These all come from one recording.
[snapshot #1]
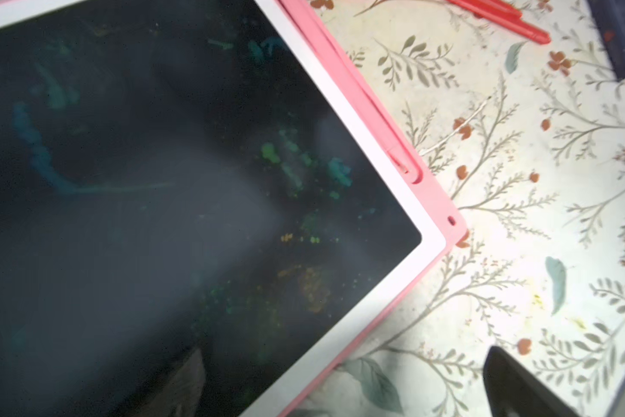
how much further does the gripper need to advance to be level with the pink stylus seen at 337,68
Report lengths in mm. The pink stylus seen at 337,68 is 96 mm ahead.
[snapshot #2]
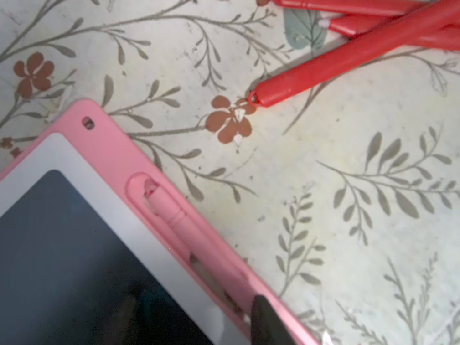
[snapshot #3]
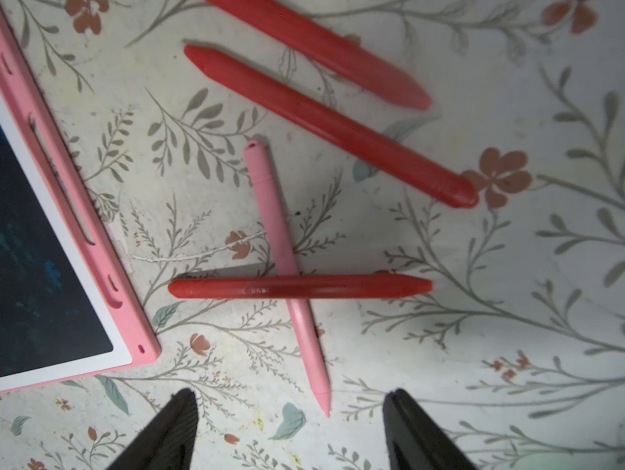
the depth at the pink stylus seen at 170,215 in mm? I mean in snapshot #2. That's 105 mm.
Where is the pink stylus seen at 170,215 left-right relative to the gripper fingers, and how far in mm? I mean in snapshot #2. Roughly 7 mm to the left for the pink stylus seen at 170,215.
